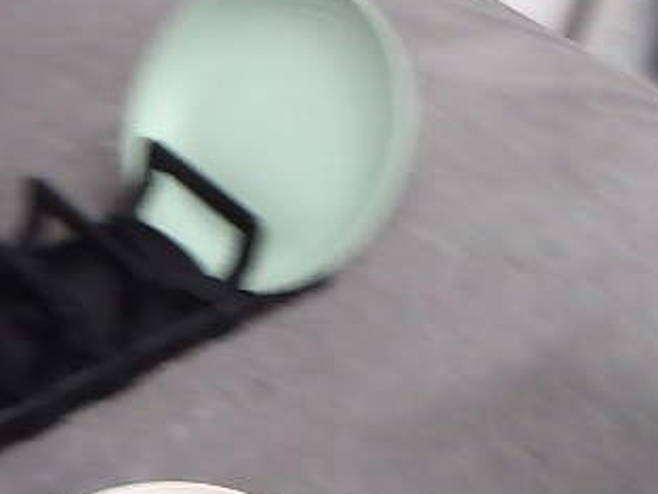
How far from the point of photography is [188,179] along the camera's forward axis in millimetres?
599

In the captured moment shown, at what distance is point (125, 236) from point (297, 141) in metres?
0.13

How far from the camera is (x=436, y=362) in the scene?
2.034 feet

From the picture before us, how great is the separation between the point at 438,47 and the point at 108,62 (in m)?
0.34

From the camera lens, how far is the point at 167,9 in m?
0.92

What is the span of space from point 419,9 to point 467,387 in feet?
1.84

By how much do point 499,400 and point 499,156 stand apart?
0.980 ft

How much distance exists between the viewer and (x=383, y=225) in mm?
727

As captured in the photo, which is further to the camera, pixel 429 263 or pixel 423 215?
pixel 423 215

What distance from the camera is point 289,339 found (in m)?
0.60

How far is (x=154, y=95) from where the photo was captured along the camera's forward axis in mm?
645

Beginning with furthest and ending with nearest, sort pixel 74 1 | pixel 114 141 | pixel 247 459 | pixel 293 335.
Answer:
pixel 74 1, pixel 114 141, pixel 293 335, pixel 247 459

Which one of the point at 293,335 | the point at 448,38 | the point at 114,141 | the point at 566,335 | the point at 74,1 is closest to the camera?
the point at 293,335

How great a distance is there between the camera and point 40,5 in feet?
2.85

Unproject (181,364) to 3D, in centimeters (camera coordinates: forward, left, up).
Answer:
(56.5, 8.8, -7.1)

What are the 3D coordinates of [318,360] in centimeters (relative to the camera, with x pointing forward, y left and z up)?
(59.6, 0.6, -7.1)

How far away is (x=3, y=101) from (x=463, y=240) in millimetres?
368

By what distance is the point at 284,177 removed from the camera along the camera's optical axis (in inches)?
24.44

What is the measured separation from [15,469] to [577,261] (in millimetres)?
453

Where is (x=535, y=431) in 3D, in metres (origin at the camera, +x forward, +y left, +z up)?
(0.591, -0.127, -0.114)

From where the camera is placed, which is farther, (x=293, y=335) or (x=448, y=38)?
(x=448, y=38)

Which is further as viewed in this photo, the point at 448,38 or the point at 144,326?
the point at 448,38

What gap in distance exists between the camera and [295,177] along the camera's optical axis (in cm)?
61.7
